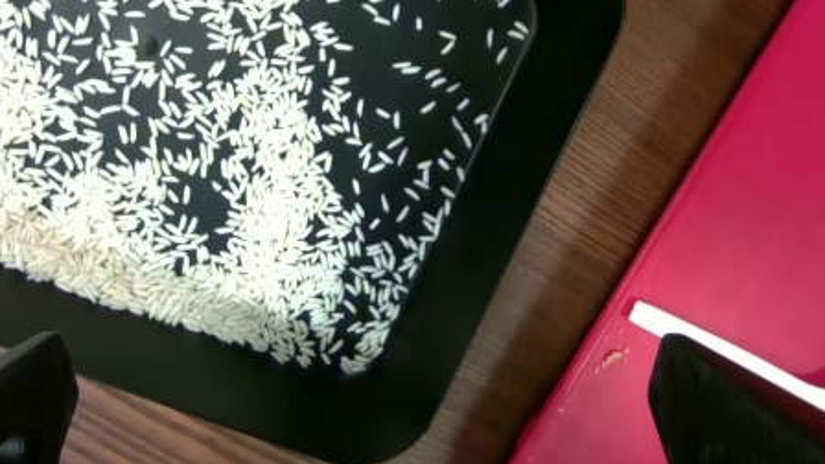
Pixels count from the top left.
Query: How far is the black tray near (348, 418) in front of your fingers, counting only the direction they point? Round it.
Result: 8 cm
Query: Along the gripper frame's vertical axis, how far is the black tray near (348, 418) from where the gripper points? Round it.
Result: 10 cm down
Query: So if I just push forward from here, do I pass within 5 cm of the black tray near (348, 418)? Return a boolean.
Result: false
